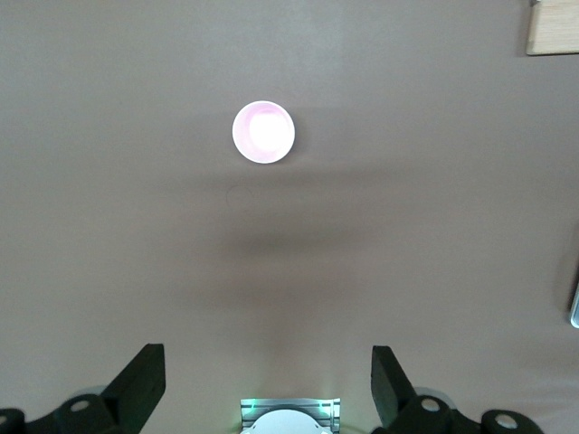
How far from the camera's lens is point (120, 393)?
114 millimetres

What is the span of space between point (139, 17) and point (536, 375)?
0.895 metres

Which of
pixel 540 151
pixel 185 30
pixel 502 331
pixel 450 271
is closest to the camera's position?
pixel 185 30

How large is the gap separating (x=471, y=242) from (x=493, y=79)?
0.816ft

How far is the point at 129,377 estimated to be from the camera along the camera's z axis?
12.1 centimetres

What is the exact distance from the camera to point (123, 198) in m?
0.549

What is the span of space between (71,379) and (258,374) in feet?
1.196

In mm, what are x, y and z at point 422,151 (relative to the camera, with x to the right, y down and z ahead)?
(193, -104, 521)

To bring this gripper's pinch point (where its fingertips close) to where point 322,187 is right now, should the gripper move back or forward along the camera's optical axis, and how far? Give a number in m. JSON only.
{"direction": "forward", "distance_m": 0.377}

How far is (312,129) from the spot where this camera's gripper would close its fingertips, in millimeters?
402

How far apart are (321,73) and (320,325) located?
0.417m

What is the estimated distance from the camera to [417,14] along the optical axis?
46.0 cm

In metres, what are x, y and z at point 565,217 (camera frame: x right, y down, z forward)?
(0.435, -0.006, 0.553)

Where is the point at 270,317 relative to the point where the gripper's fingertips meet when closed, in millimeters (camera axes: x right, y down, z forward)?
(-28, 109, 457)

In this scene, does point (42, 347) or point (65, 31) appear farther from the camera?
point (42, 347)

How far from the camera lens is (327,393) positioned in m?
0.679

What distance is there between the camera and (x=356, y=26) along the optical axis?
466 mm

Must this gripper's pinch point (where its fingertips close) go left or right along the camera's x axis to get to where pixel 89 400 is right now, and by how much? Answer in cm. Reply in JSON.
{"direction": "left", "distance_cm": 5.1}

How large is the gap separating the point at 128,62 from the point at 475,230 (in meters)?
0.579

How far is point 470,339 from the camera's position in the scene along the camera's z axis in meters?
0.633

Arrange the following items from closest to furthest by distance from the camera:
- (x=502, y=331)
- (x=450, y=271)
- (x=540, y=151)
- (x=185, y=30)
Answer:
(x=185, y=30) → (x=540, y=151) → (x=450, y=271) → (x=502, y=331)

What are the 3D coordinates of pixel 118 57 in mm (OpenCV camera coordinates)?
(-240, -226, 480)

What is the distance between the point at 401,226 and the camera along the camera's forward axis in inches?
22.09

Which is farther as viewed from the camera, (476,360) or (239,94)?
(476,360)

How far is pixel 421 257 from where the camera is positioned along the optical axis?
0.579m

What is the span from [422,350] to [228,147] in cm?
49.7

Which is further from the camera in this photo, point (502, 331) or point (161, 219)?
point (502, 331)
